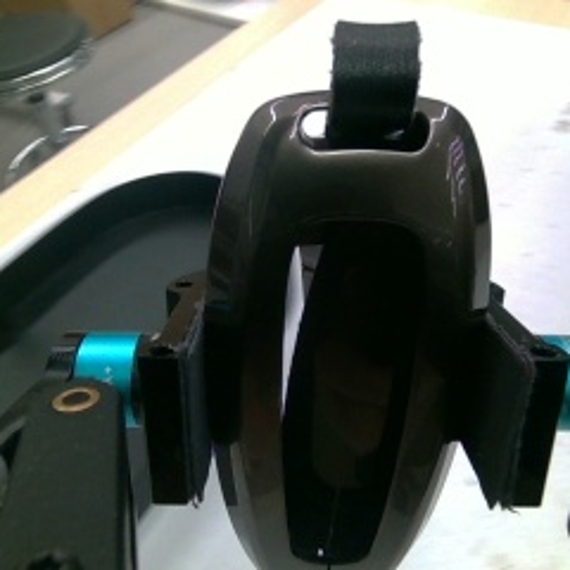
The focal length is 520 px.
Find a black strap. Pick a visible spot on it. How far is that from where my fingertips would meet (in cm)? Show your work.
Where the fingertips would meet: pixel (322, 318), depth: about 11.4 cm
Black strap: pixel (376, 65), depth: about 7.2 cm
Forward = object depth - fingertip depth = 7.2 - 11.4 = -4.2 cm
Right of the fingertips: about 0.4 cm
Down from the fingertips: about -3.8 cm
Straight-line distance = sqrt(forward^2 + right^2 + down^2) = sqrt((-4.2)^2 + 0.4^2 + (-3.8)^2) = 5.7 cm
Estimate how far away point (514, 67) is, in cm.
44.6
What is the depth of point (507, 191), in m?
0.348
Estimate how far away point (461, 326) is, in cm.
7.9
